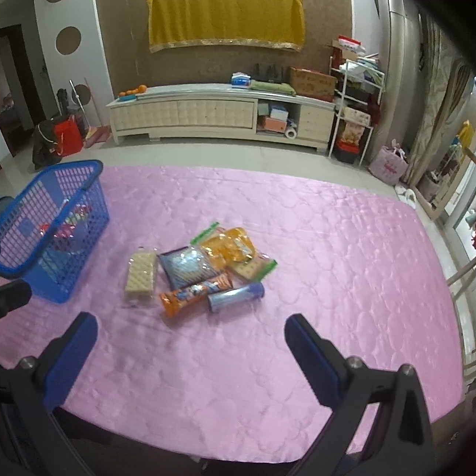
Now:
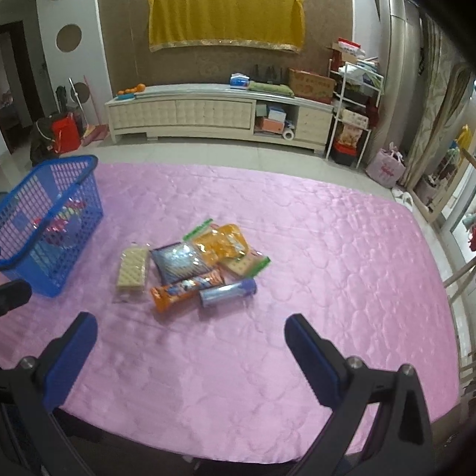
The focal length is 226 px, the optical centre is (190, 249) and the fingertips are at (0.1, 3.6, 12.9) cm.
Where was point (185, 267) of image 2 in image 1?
[193, 271]
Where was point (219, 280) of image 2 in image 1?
[227, 284]
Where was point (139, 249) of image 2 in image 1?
[146, 253]
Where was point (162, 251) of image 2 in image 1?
[170, 256]
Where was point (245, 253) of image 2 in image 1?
[253, 257]
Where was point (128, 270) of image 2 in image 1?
[137, 275]
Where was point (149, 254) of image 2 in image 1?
[156, 259]
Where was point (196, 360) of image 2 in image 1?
[206, 363]
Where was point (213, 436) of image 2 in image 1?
[222, 437]
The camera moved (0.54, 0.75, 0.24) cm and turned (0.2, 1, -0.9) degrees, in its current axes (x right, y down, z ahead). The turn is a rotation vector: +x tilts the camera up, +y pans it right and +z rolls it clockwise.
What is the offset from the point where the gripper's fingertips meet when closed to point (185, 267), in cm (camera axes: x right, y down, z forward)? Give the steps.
In image 1: (193, 271)
Lens distortion: small
Corrected for the turn = (193, 271) rotated by (-0.2, -1, 0.9) degrees = (189, 272)
Disparity in y = 272 - 267 = 5 px, too small to triangulate
Depth ~ 31.2 cm
Right of the camera = (x - centre x) * depth / focal length = (185 - 190) * 31.2 / 226 = -0.7 cm
Down from the camera = (y - centre y) * depth / focal length = (267 - 249) * 31.2 / 226 = 2.5 cm
From the fingertips = (right, down, depth) - fingertips = (-0.7, 2.5, 31.2) - (0.1, 3.6, 12.9) = (-0.8, -1.1, 18.3) cm
Would the fingertips close on that exact spot? no
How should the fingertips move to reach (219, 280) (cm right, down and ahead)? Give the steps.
In image 1: (227, 284)
Lens distortion: small
Corrected for the turn = (227, 284) rotated by (-0.2, -1, 0.9) degrees = (222, 285)
Disparity in y = 285 - 280 = 5 px, too small to triangulate
Depth ~ 30.5 cm
Right of the camera = (x - centre x) * depth / focal length = (219 - 190) * 30.5 / 226 = 3.9 cm
Down from the camera = (y - centre y) * depth / focal length = (280 - 249) * 30.5 / 226 = 4.2 cm
From the fingertips = (right, down, depth) - fingertips = (3.9, 4.2, 30.5) - (0.1, 3.6, 12.9) = (3.8, 0.6, 17.6) cm
Would the fingertips close on that exact spot? no
